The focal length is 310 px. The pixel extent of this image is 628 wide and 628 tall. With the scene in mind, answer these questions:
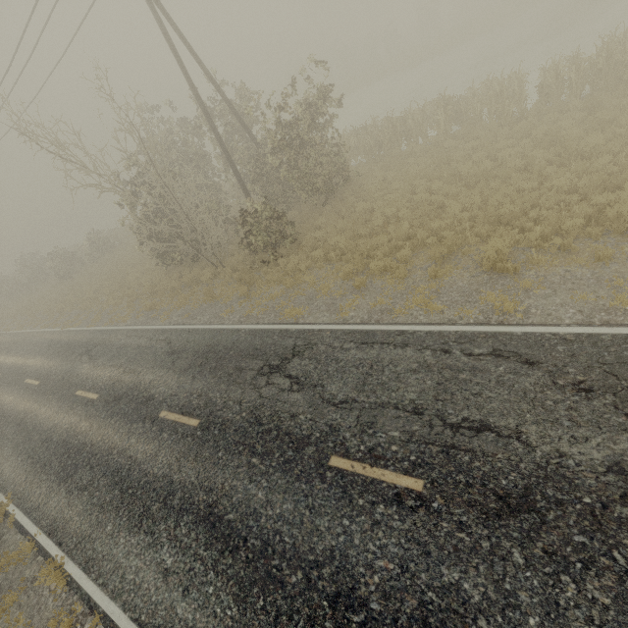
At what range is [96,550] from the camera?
22.9 ft

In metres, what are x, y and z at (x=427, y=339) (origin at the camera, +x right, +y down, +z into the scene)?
(2.67, 0.59, 7.40)

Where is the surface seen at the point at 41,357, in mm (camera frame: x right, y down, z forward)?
(-14864, 2384, 17141)

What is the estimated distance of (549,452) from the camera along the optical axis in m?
4.79

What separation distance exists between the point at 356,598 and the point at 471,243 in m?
9.07

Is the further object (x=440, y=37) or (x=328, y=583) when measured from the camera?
(x=440, y=37)

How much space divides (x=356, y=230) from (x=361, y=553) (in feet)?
34.2

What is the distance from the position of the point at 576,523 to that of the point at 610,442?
4.38ft

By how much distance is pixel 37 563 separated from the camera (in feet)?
24.9

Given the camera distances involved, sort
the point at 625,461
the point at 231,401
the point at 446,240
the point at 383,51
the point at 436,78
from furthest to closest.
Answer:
the point at 383,51 > the point at 436,78 > the point at 446,240 > the point at 231,401 > the point at 625,461

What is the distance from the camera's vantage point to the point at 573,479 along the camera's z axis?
4449mm

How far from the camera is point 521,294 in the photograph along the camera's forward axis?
24.4 feet

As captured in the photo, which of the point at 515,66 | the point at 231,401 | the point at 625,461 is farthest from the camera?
the point at 515,66

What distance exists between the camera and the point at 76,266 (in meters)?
31.6

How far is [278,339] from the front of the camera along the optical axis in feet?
32.0

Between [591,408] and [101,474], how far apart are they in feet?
36.7

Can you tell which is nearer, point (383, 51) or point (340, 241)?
point (340, 241)

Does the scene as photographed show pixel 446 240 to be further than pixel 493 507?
Yes

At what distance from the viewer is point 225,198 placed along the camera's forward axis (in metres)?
21.3

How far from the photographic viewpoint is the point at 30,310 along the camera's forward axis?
27922 mm

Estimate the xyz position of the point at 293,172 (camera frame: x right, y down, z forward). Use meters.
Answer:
(-0.94, -6.60, 14.61)
